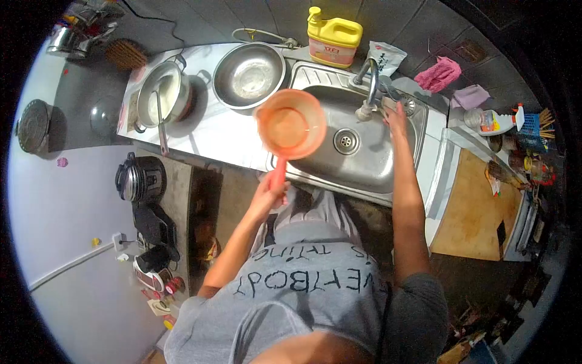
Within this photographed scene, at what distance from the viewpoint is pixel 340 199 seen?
4.635ft

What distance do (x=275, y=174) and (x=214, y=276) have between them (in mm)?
280

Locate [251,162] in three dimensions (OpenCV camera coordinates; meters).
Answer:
(-0.151, -0.070, 0.653)

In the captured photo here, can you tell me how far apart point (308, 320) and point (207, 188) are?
4.573 ft

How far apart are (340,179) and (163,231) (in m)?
1.14

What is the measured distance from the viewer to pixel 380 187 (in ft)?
2.32

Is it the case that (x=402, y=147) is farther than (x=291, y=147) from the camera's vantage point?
No

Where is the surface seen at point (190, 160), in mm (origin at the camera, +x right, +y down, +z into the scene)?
(-876, -187, 1406)

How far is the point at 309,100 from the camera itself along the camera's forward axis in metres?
0.45

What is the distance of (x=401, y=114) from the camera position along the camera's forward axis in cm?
41.1

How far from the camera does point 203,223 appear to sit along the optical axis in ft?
4.54

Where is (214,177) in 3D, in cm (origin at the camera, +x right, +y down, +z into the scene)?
(-62.9, -3.9, 139.3)

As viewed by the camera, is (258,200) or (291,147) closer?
(258,200)

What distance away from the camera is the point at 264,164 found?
2.118 ft

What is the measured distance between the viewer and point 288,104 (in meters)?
0.49

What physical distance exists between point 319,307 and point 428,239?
0.67 metres

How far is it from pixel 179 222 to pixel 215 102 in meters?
0.80

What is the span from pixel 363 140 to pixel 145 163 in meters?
1.13

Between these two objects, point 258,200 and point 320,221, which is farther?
point 320,221

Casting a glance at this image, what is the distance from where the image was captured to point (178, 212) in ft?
3.33

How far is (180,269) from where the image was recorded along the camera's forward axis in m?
1.09
